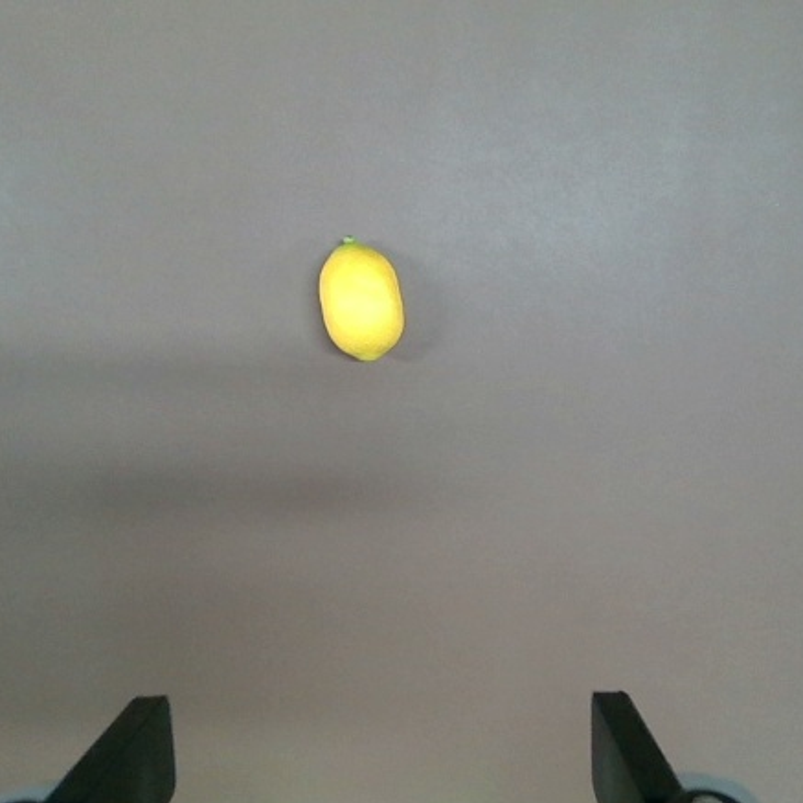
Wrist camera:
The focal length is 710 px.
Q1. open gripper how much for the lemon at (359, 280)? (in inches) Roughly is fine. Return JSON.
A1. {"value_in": 2}

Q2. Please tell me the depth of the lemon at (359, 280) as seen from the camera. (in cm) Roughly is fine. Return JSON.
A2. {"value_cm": 51}

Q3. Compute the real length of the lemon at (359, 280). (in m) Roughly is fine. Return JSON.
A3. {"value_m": 0.09}

